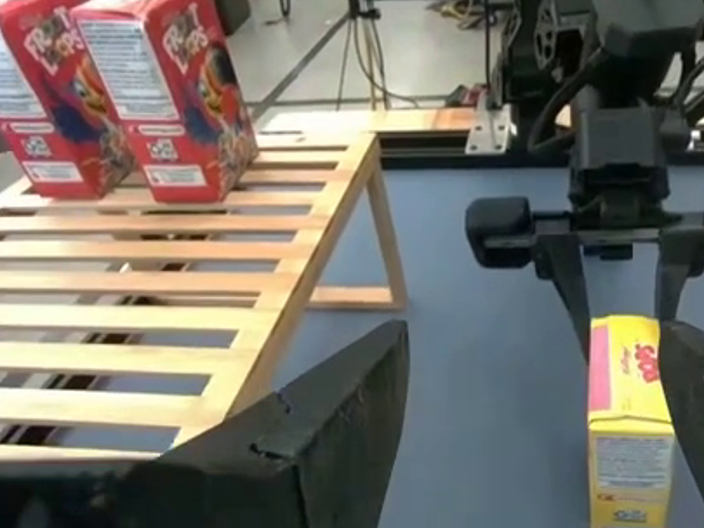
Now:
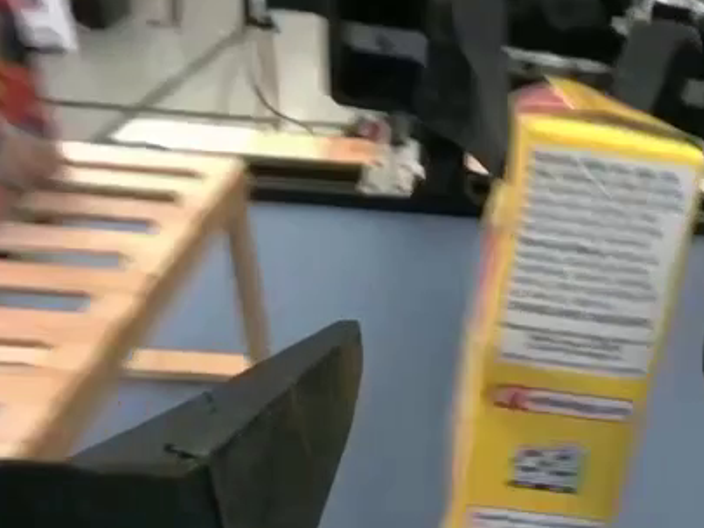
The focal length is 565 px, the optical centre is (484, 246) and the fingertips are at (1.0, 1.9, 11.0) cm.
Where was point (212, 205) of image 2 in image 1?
[359, 175]
